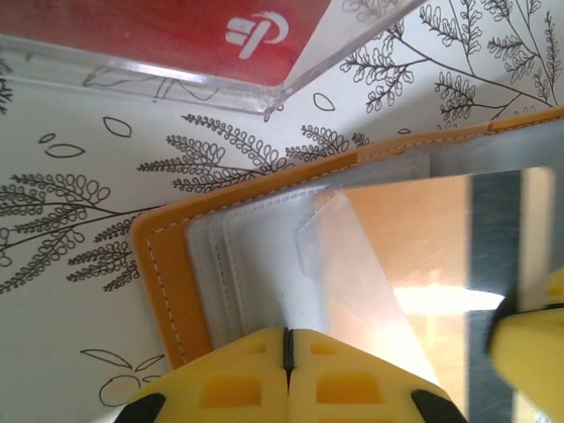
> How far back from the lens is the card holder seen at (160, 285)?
0.085 metres
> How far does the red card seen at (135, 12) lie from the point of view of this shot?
0.059 metres
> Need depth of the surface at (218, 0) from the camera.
0.059 metres
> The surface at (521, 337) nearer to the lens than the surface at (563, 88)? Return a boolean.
True
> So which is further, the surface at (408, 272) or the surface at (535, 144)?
The surface at (535, 144)
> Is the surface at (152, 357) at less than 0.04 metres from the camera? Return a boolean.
False
